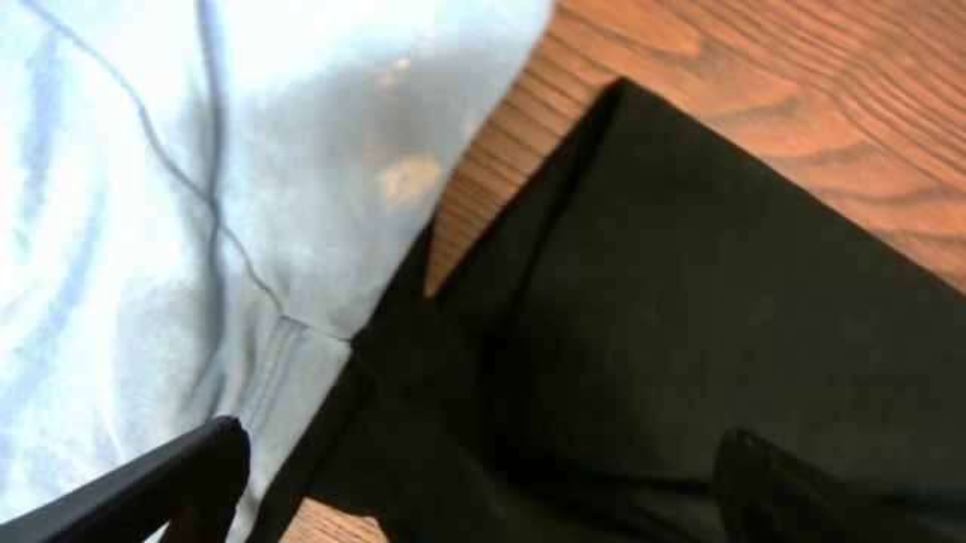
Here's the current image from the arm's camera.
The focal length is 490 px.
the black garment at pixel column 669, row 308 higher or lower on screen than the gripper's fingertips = higher
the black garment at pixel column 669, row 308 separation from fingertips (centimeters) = 11
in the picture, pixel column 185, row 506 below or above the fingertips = below
